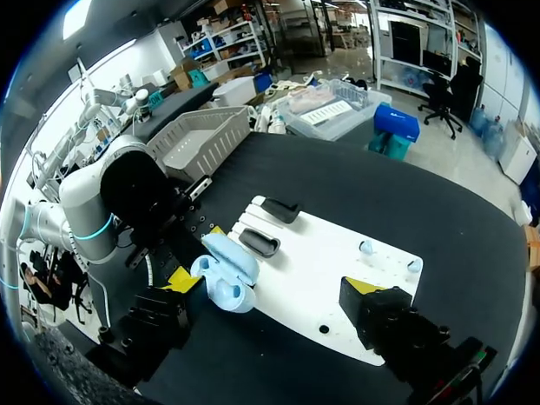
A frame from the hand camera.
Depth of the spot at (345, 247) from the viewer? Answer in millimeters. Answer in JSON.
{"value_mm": 233}
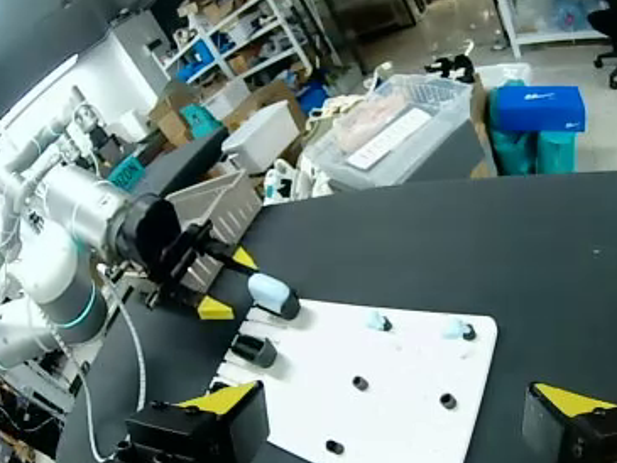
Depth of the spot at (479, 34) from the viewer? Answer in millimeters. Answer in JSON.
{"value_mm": 3090}
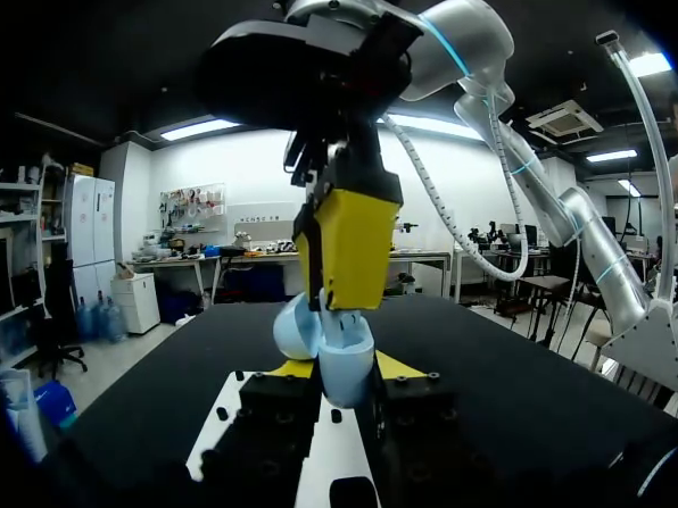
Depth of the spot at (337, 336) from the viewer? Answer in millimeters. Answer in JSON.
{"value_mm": 93}
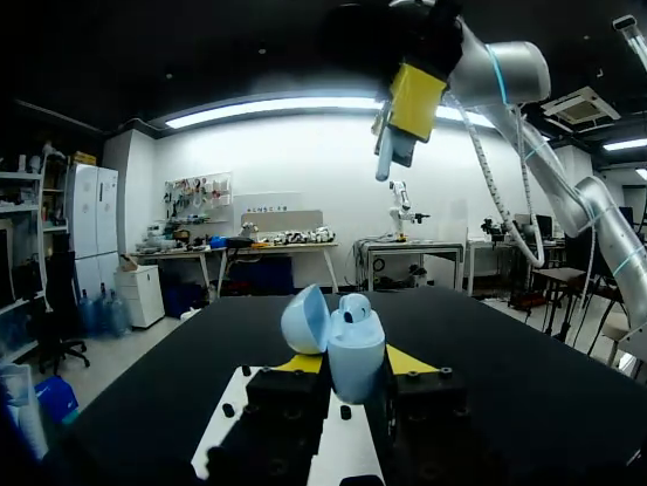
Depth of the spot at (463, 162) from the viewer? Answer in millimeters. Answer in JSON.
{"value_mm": 2958}
